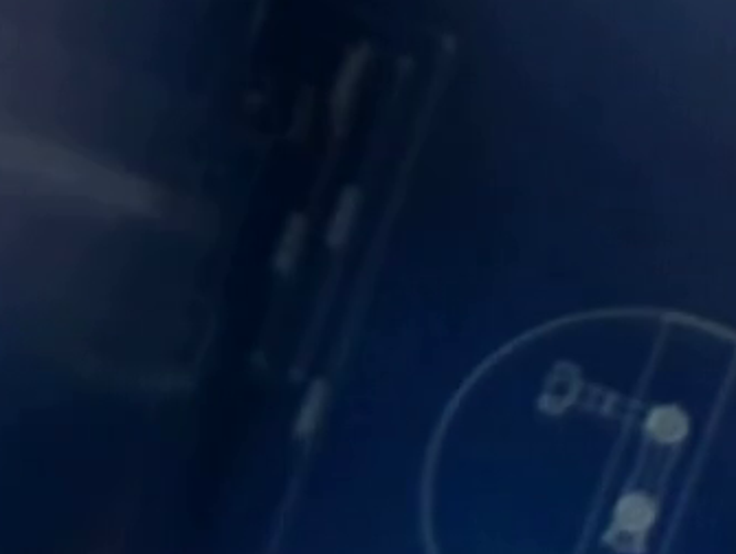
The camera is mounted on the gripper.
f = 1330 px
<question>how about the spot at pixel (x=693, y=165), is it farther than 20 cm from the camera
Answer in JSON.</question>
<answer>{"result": false}</answer>
